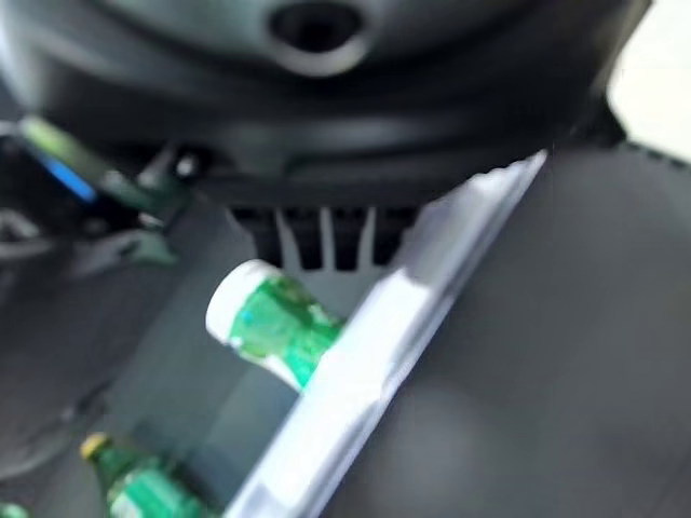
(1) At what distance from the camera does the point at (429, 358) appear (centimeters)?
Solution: approx. 15.1cm
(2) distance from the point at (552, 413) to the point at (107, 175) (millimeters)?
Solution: approx. 184mm
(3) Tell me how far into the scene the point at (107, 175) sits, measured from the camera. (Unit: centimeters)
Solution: approx. 9.6cm
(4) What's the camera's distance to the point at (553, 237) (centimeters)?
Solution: approx. 15.8cm
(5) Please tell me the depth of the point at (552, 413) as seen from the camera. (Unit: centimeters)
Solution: approx. 13.6cm
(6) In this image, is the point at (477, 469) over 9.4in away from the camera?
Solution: no
